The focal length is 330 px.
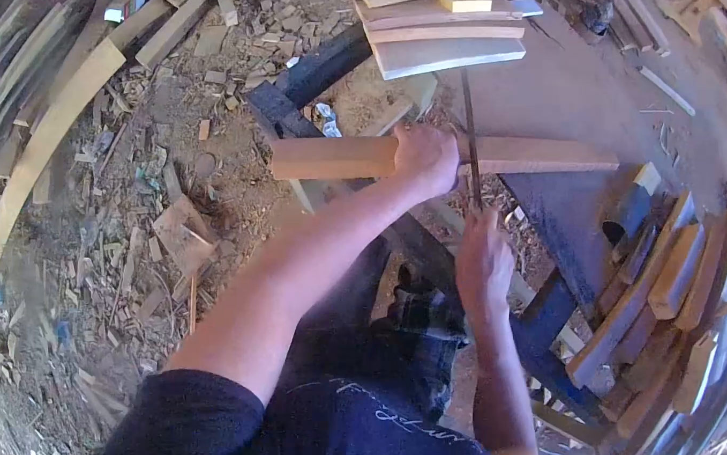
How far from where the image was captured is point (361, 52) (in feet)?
1.68

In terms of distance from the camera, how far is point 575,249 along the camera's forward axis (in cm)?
42.1

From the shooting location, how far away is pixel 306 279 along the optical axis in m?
0.29

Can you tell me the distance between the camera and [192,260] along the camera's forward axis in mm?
1038

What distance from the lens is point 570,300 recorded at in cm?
42.0

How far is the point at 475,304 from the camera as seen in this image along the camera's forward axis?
1.172 ft

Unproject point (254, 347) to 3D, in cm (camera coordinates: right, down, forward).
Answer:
(-8.0, 9.0, 22.4)

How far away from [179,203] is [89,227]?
49.9 centimetres

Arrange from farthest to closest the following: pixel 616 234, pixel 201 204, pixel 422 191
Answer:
pixel 201 204
pixel 616 234
pixel 422 191

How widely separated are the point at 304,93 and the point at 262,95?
0.07 metres

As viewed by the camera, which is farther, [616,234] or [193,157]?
[193,157]

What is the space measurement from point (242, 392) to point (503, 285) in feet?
0.98

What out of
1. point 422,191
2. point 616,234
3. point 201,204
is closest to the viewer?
point 422,191

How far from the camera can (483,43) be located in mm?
457

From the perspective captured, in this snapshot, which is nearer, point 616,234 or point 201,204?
point 616,234

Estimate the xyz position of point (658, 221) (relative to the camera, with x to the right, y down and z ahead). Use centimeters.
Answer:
(51.2, 0.2, 40.1)

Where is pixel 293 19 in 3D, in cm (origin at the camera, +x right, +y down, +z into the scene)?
(-34.4, -97.8, 132.0)

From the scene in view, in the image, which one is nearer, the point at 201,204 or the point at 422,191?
the point at 422,191

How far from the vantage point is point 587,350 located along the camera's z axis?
0.37 meters

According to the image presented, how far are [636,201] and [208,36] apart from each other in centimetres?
172.1

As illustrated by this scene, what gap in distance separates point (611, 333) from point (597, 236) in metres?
0.15

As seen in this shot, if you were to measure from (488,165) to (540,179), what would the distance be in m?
0.09

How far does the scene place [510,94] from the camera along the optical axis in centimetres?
47.9
